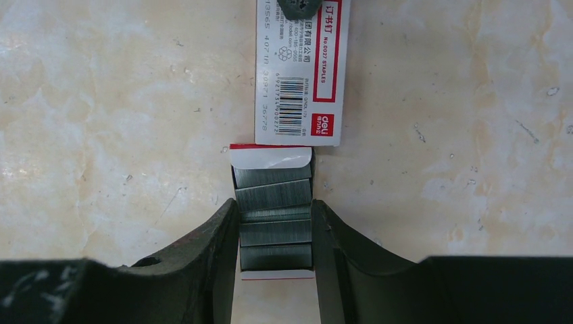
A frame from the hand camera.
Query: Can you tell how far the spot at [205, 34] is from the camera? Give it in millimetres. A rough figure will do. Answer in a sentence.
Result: Relative to the camera, the spot at [205, 34] sits at a depth of 132 mm.
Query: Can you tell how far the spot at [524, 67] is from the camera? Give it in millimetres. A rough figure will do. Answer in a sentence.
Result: Relative to the camera, the spot at [524, 67] sits at a depth of 141 mm.
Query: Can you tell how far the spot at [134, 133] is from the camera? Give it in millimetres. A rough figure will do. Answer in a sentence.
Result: Relative to the camera, the spot at [134, 133] sits at a depth of 141 mm.
